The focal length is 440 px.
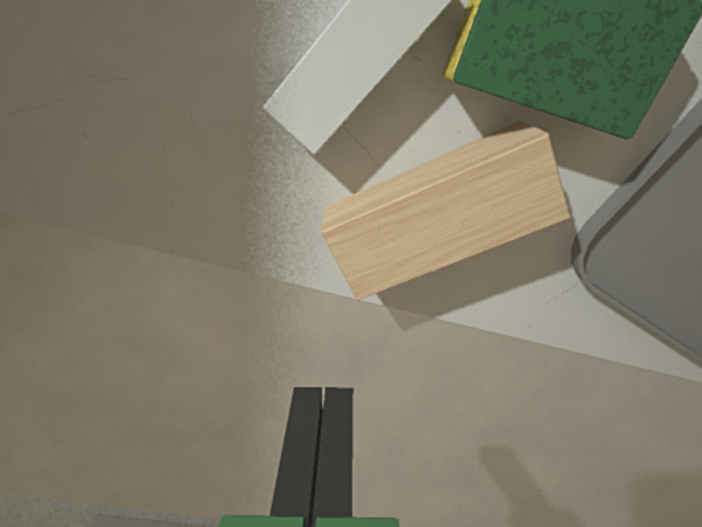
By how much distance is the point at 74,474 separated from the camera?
38.9 cm

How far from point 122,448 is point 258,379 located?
0.14m

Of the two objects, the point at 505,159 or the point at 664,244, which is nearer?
the point at 505,159

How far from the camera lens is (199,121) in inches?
9.97

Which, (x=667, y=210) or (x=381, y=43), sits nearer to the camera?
(x=381, y=43)

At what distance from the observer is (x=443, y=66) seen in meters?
0.24

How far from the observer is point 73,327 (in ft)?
1.05

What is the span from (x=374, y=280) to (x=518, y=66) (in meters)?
0.13

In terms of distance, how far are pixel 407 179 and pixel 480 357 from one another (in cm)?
15.3

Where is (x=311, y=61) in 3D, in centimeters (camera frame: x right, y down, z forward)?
(-1.9, -9.6, 21.0)

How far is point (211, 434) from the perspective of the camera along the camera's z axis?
14.33 inches

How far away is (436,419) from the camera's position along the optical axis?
0.35 meters

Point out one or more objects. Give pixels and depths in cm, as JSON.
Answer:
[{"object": "block", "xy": [446, 210], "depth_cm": 22.8}, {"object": "sponge", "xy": [573, 55], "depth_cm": 20.2}]

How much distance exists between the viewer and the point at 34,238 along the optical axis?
0.29 metres

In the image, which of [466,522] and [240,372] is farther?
[466,522]

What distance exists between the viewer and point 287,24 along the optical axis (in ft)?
0.76

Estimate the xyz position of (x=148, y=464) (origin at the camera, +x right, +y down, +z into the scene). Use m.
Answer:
(-0.174, 0.173, 0.381)

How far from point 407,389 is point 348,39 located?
9.63 inches
